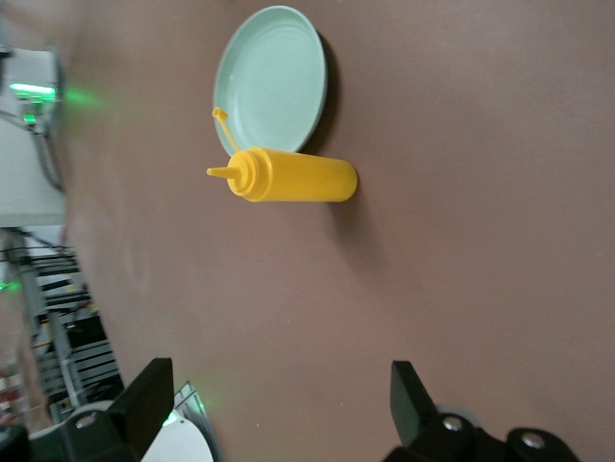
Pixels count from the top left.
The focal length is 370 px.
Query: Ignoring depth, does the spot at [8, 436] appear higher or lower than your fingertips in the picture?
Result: Lower
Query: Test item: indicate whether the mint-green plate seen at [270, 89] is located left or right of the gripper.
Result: left
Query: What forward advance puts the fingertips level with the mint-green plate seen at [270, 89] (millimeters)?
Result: 348
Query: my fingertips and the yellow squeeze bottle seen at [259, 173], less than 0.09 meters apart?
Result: No
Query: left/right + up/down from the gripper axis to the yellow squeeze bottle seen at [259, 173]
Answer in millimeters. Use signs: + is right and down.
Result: -29, -91
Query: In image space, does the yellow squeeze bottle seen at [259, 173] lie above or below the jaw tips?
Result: Above
